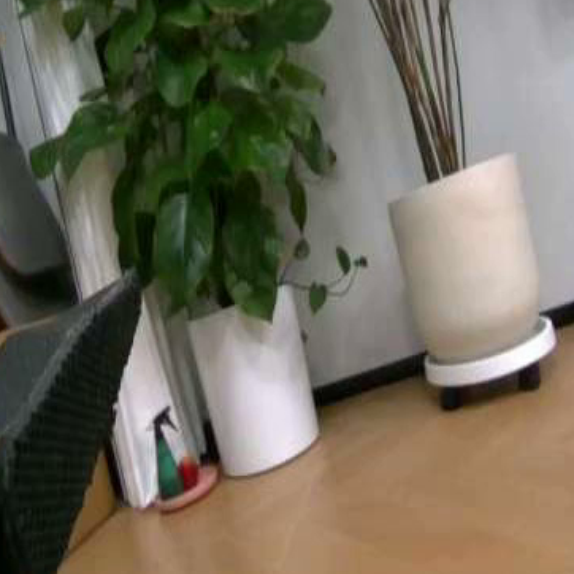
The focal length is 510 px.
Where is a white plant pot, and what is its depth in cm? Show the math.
Position in the image: (252, 365)
Endpoints: (205, 395), (307, 371)
Size in the image = √((307 − 205)² + (395 − 371)²) = 105 px
Real size ≈ 34.4 cm
Distance from the camera = focal length × real size / size in the image = 510 × 34.4 / 105 = 167.1 cm
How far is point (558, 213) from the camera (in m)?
1.874
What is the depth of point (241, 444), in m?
1.659
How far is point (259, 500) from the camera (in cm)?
145.9
